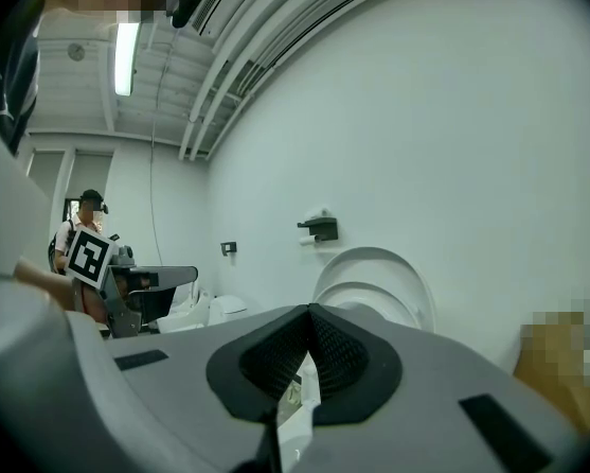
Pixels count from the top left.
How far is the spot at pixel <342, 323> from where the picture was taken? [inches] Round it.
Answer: 3
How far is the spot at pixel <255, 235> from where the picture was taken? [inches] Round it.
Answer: 49
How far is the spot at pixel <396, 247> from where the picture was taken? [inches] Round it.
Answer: 20
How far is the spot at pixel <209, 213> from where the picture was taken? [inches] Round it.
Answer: 88
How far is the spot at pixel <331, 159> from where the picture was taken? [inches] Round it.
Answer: 28
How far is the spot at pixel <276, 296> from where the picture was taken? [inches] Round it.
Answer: 42
